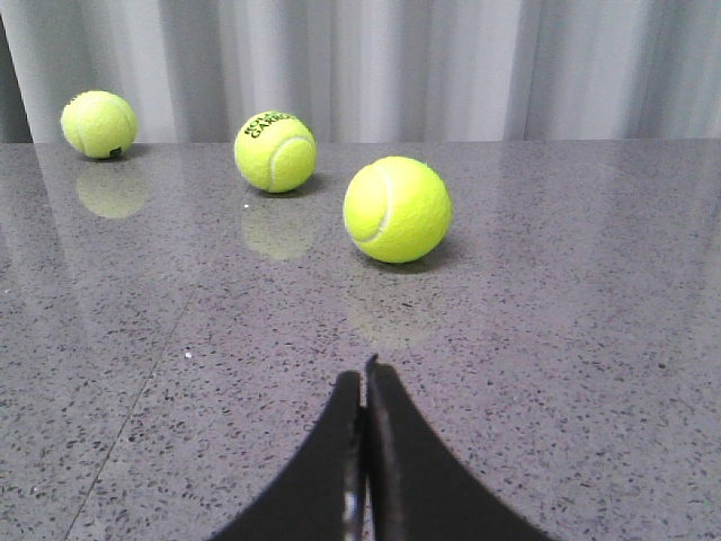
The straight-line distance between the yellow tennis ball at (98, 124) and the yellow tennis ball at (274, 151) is 0.204 metres.
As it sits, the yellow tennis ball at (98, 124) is 0.058 metres tall.
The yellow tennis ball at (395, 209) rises 0.058 metres from the table.
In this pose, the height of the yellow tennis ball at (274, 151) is 0.060 metres.
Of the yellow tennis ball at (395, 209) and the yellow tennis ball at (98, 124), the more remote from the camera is the yellow tennis ball at (98, 124).
